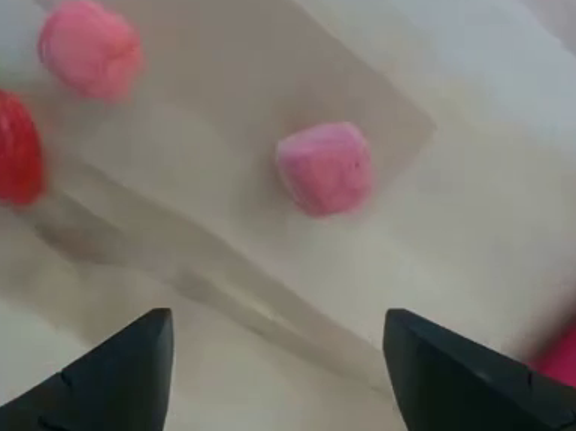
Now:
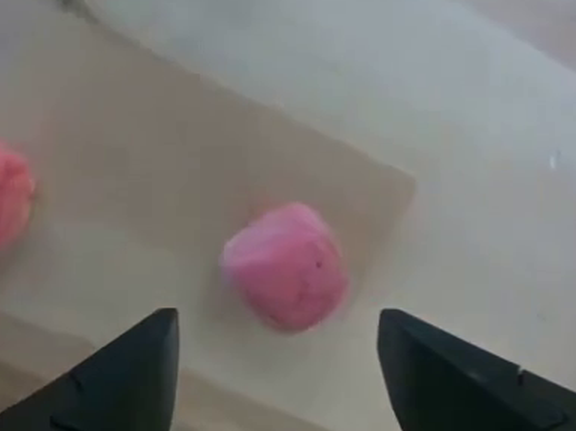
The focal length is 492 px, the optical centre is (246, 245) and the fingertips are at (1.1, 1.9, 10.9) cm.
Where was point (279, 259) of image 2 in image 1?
[327, 156]
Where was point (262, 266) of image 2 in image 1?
[311, 160]
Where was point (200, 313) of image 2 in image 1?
[243, 195]
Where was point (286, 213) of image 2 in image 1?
[336, 127]
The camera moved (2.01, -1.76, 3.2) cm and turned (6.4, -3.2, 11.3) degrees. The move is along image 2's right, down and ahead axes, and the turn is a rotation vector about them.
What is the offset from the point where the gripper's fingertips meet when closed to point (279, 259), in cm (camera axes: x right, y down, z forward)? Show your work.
In image 1: (327, 156)
Lens distortion: small
With the camera's turn undone = (327, 156) rotated by (-6.4, 3.2, -11.3) degrees = (340, 194)
Shift in y = 194 - 259 = -65 px
Pixels from centre = 194 - 245 = -51 px
Depth = (focal length * move down - pixels from centre * move ahead) / shift = (492 * (-1.76) - (-51) * 3.2) / (-65) = (-865.92 - (-163.2)) / (-65) = -702.72 / (-65) = 10.8 cm
Right of the camera = (x - centre x) * depth / focal length = (279 - 246) * 10.8 / 492 = 0.7 cm
Down from the camera = (y - centre y) * depth / focal length = (259 - 245) * 10.8 / 492 = 0.3 cm
From the fingertips = (right, down, depth) - fingertips = (0.7, 0.3, 10.8) - (1.1, 1.9, 10.9) = (-0.4, -1.6, -0.1) cm
Would closing now pinch that exact spot? maybe
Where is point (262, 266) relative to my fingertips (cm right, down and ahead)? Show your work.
In image 1: (311, 160)
Lens distortion: small
With the camera's turn undone = (311, 160) rotated by (-6.4, 3.2, -11.3) degrees = (325, 201)
Shift in y = 201 - 266 = -65 px
Pixels from centre = 201 - 245 = -44 px
Depth = (focal length * move down - pixels from centre * move ahead) / shift = (492 * (-1.76) - (-44) * 3.2) / (-65) = (-865.92 - (-140.8)) / (-65) = -725.12 / (-65) = 11.2 cm
Right of the camera = (x - centre x) * depth / focal length = (262 - 246) * 11.2 / 492 = 0.4 cm
Down from the camera = (y - centre y) * depth / focal length = (266 - 245) * 11.2 / 492 = 0.5 cm
From the fingertips = (right, down, depth) - fingertips = (0.4, 0.5, 11.2) - (1.1, 1.9, 10.9) = (-0.7, -1.4, 0.3) cm
Would closing now pinch that exact spot? maybe
